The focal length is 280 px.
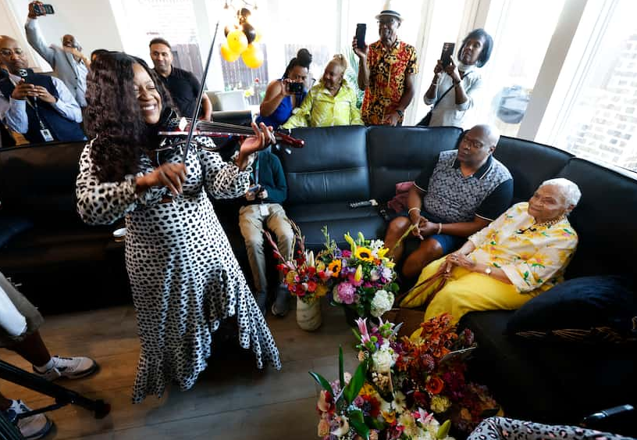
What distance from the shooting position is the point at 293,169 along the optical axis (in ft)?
7.01

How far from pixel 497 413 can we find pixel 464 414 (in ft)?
0.49

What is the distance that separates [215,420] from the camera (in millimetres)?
1256

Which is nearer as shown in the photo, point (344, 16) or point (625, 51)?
point (625, 51)

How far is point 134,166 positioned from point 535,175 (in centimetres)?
194

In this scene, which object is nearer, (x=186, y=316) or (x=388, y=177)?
(x=186, y=316)

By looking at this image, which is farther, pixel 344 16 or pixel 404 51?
pixel 344 16

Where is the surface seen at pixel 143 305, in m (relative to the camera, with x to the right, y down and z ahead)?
(-0.64, 0.31, 1.05)

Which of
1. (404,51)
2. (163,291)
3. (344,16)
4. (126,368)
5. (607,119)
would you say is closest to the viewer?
(163,291)

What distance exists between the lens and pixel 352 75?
11.4 ft

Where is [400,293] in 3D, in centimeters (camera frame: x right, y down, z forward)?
(51, 46, 177)

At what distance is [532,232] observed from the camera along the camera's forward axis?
4.36ft

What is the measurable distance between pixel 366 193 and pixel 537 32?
5.90 ft

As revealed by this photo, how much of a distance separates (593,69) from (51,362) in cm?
345

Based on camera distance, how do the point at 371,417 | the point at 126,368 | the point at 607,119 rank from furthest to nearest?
the point at 607,119
the point at 126,368
the point at 371,417

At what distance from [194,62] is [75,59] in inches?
78.5

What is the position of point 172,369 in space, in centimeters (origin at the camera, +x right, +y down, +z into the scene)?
(-64, 65, 124)

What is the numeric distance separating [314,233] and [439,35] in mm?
3002

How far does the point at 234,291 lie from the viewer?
1.15 metres

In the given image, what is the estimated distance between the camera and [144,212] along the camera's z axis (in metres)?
0.88

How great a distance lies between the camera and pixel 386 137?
2181 millimetres

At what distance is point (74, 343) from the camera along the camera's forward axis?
1.60m

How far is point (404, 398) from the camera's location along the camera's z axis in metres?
0.86
